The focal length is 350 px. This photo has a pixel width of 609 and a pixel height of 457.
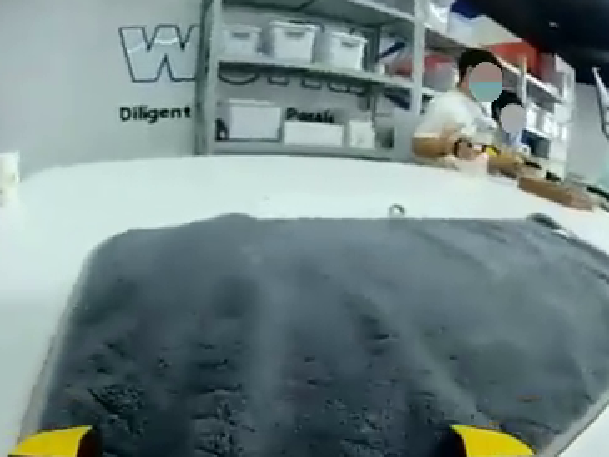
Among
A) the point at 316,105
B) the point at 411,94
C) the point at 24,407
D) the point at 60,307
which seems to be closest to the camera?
the point at 24,407

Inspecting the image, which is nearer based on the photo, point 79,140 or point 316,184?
point 316,184

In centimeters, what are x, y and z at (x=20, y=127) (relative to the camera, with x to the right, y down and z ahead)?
(-193.5, -80.5, 182.6)

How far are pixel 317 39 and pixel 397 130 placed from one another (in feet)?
3.095

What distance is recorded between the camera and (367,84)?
114.77 inches

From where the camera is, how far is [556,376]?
6.22 inches

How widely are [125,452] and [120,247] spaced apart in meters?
0.209

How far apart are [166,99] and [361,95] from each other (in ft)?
5.461

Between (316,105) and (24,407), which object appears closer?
(24,407)

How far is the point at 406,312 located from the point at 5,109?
2.757m

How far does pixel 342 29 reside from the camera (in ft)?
9.040

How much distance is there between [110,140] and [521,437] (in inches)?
107.29

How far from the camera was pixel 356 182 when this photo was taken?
73.3 centimetres

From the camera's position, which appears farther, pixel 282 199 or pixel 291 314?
pixel 282 199

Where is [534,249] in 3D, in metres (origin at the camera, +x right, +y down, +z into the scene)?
(0.306, 0.016, 0.397)

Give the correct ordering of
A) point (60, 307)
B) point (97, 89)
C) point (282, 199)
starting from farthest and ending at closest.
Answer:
point (97, 89), point (282, 199), point (60, 307)

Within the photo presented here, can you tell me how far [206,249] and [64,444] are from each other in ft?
0.676

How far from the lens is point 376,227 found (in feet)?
1.285

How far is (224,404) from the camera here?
0.125m

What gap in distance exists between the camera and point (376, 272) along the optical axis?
0.260 metres

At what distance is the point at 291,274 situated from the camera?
239mm

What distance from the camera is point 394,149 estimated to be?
187.6cm

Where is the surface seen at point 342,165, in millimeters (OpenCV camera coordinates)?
(110, -179, 998)
